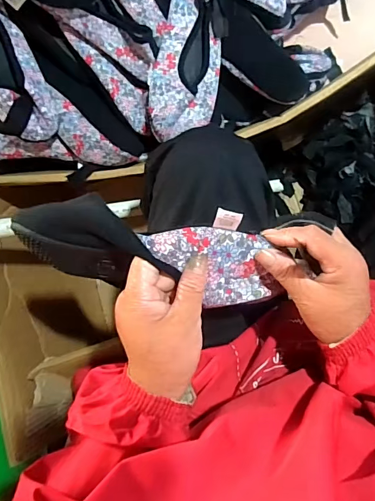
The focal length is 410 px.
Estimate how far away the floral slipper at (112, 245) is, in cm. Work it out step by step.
Edge pixels: (12, 228), (276, 285)
True size across the view ≈ 23.4 cm
Size in pixels = √((276 - 12)² + (285 - 228)²) = 270 px
Depth = focal length × true size / size in pixels = 410 × 23.4 / 270 = 35.5 cm
